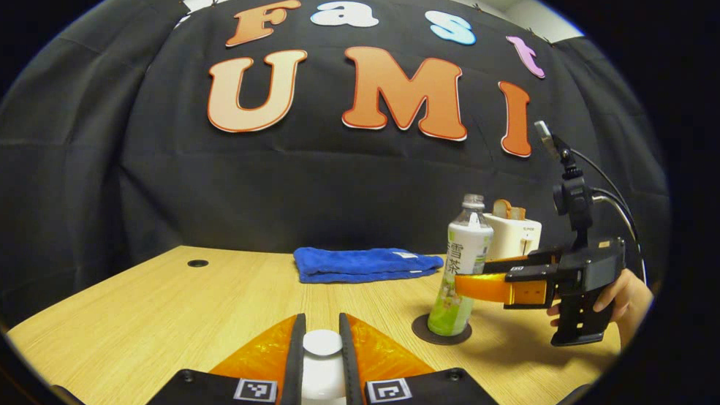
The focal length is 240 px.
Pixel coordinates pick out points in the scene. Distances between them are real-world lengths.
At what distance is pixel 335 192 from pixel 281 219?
0.18 meters

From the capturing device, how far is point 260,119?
581mm

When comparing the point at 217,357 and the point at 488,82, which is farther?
the point at 488,82

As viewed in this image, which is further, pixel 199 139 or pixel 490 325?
pixel 199 139

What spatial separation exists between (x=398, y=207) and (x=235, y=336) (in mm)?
528

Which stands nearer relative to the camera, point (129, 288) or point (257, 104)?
point (129, 288)

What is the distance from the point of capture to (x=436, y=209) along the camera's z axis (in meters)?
0.65

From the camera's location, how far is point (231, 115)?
56.6cm

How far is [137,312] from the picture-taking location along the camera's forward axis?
0.20 m

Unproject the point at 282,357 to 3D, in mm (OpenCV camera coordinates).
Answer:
(-34, 85, 84)

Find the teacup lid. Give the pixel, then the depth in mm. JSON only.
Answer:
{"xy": [322, 346], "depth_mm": 102}

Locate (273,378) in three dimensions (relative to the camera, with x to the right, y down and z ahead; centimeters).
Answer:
(-3.2, 8.5, 6.7)

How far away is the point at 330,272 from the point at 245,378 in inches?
17.07

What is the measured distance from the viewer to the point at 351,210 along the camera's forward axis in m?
0.64

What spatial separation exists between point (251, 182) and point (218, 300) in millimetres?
385

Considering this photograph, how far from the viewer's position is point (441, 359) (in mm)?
226

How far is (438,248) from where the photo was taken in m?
0.67

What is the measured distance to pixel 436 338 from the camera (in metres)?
0.27
